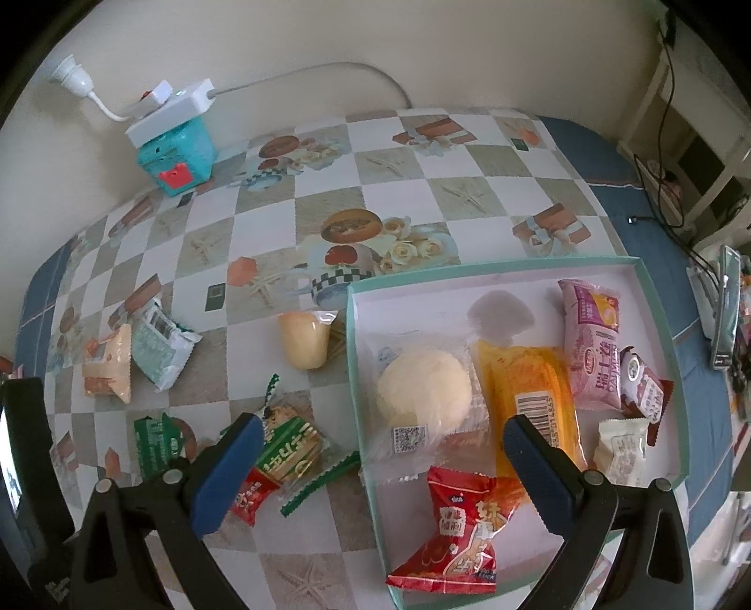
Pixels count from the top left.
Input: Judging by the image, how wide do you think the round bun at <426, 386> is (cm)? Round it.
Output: About 6cm
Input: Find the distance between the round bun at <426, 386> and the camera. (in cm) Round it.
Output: About 15cm
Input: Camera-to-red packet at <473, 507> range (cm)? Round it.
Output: About 14cm
